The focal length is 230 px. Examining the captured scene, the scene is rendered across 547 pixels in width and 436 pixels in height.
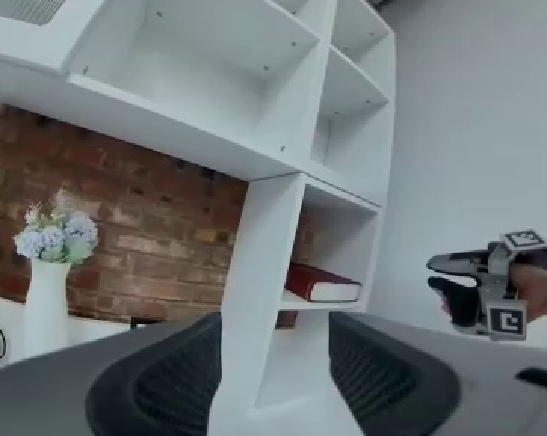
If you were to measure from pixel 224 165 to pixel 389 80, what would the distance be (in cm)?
57.7

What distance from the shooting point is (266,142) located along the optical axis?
1.782 ft

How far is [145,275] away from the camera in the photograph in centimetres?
56.6

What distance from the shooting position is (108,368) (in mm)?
45

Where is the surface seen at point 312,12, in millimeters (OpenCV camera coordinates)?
(108, -582, 499)

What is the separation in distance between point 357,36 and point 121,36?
2.533 ft

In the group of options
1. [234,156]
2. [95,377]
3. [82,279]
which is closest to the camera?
[95,377]

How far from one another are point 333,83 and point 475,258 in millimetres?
562

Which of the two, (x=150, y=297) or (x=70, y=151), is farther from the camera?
(x=150, y=297)

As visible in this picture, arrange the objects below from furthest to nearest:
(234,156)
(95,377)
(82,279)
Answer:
(82,279) > (234,156) > (95,377)

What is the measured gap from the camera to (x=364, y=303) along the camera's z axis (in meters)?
0.56

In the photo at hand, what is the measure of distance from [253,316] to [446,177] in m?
0.82

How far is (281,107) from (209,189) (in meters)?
0.31

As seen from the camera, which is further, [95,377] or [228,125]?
[228,125]

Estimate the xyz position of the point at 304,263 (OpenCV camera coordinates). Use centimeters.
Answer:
(11.1, 16.4, 80.9)

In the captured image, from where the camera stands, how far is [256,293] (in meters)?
0.47

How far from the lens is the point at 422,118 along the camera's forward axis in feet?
2.73

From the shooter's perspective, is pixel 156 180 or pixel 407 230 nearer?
pixel 156 180

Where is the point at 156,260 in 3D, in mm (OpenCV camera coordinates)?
(-317, 118, 580)

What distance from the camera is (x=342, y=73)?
52.9 cm

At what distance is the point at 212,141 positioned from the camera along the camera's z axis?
0.36 m

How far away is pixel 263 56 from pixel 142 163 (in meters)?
0.43

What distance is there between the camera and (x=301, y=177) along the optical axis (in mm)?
427
